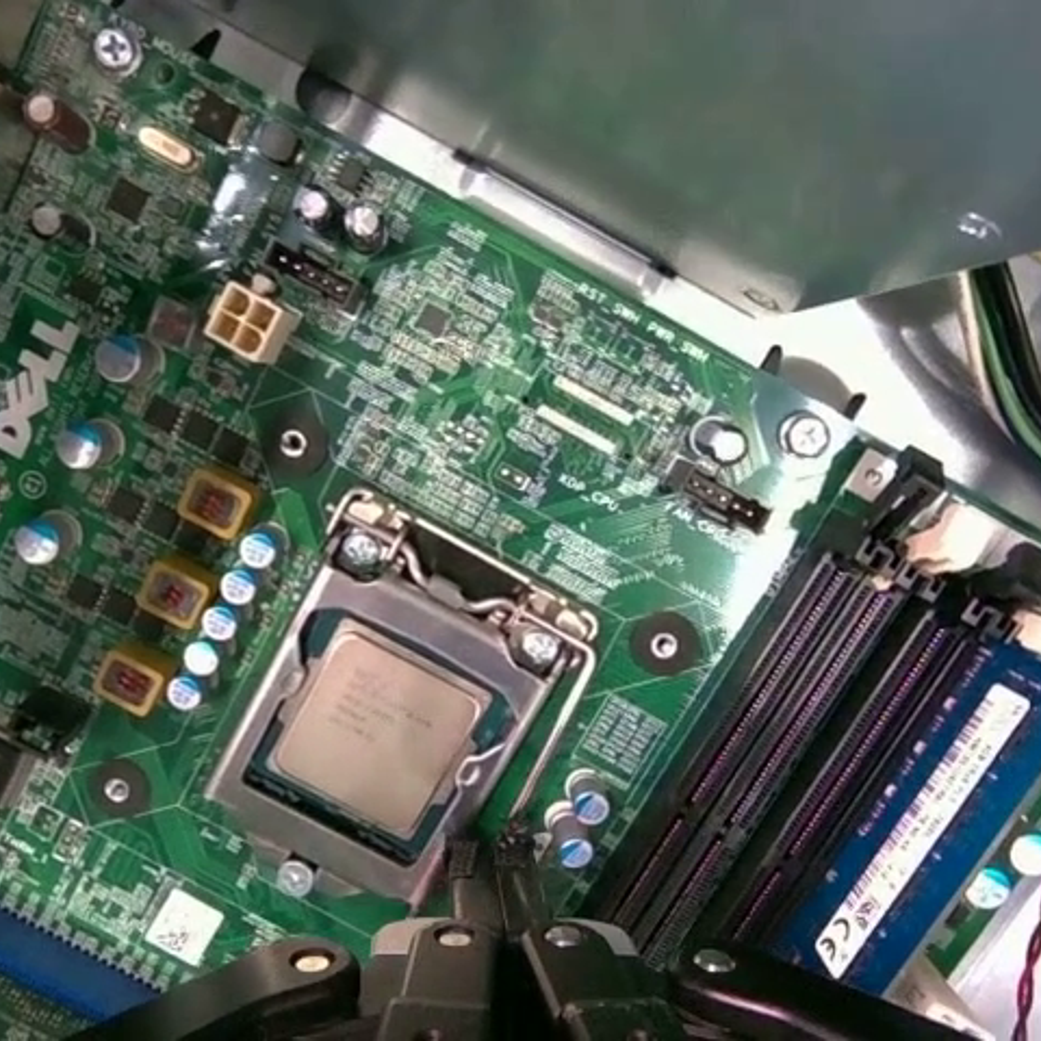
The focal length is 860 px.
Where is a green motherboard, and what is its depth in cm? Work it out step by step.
Location: (467, 384)
Edges: (31, 921), (437, 194)
Size in pixels = √((437 − 31)² + (921 − 194)²) = 833 px
True size ≈ 15.9 cm
Distance from the camera = focal length × true size / size in pixels = 860 × 15.9 / 833 = 16.4 cm
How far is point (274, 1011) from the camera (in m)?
0.087
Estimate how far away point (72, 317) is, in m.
0.151
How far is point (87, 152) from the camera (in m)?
0.146
